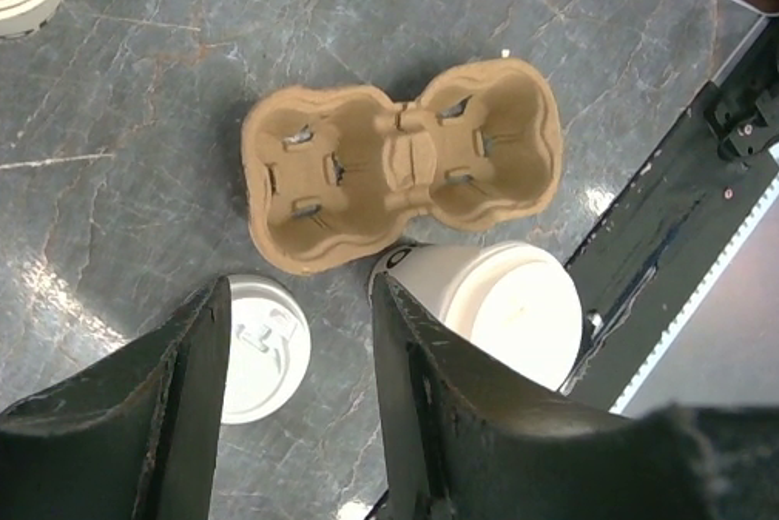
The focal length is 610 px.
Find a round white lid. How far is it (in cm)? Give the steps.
Location: (272, 337)
Endpoints: (264, 415), (272, 281)
Span in pixels = √((272 - 264)² + (415 - 281)²) = 134 px
Physical span ≈ 8.2 cm
Distance from the camera = focal length × physical span / span in pixels = 610 × 8.2 / 134 = 37.3 cm
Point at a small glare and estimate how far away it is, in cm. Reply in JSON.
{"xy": [354, 511], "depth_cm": 41.7}
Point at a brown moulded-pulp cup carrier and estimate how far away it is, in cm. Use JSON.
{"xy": [344, 162], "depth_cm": 38.5}
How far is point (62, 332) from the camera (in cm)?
34.5
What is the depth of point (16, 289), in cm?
33.5
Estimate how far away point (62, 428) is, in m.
0.056
